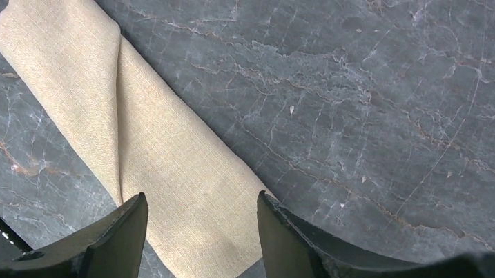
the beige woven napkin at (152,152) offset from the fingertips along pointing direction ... 68 millimetres.
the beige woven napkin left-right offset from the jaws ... Left by 38 millimetres.
